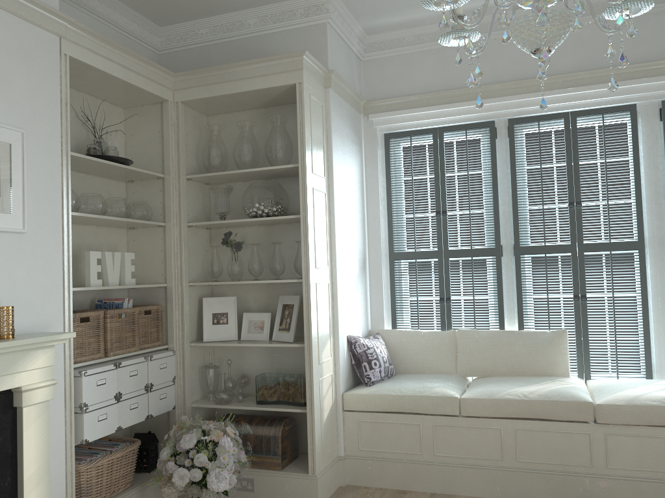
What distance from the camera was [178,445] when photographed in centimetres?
324

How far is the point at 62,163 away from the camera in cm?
299

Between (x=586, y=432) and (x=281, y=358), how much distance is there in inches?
78.0

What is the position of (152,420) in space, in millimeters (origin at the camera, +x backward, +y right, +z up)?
(-3880, -1214, -1157)

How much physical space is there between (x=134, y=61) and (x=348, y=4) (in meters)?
1.57

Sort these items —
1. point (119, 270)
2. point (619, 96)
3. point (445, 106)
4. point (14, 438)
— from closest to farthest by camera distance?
1. point (14, 438)
2. point (119, 270)
3. point (619, 96)
4. point (445, 106)

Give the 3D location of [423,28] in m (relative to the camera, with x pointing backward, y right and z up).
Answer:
(-4.51, 0.72, 1.73)

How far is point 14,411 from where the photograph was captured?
2513mm

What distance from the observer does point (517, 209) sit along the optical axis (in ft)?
14.0

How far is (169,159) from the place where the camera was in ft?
12.7

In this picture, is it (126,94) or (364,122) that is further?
(364,122)

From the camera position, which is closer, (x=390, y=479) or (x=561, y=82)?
(x=390, y=479)

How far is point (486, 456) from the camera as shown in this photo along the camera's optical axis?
11.8ft

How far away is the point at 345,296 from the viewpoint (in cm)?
408

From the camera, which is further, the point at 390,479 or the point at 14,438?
the point at 390,479

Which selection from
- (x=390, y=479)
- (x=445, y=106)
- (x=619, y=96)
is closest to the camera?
(x=390, y=479)

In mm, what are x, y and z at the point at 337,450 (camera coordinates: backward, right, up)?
(-3863, 33, -1357)

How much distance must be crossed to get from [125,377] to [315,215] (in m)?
1.50

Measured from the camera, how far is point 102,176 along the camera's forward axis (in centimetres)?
376

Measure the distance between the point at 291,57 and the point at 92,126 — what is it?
1.32 metres

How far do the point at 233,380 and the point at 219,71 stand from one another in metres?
2.11

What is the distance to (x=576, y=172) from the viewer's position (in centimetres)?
415

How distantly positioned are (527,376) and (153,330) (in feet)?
8.52
